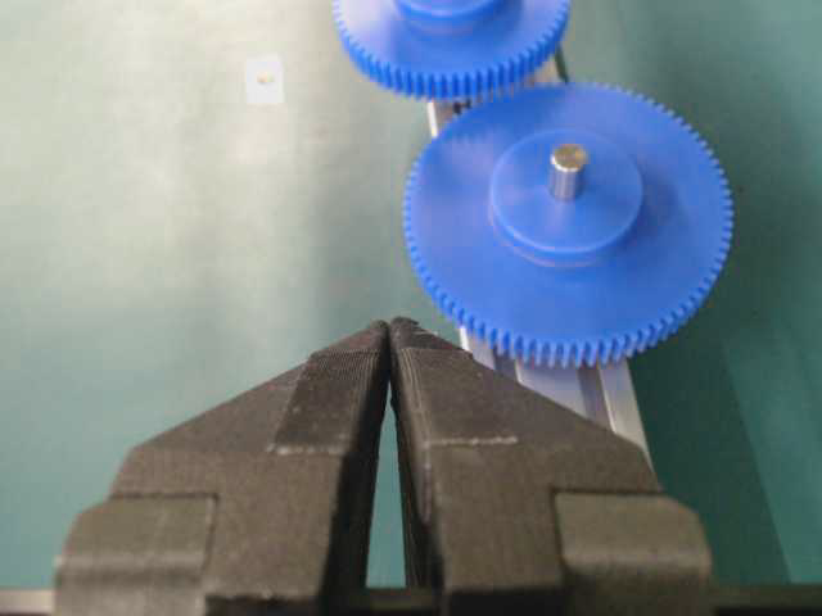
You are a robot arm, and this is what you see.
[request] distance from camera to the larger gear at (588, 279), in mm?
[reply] Approximately 297 mm
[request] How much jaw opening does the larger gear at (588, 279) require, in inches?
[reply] Approximately 4.7 in
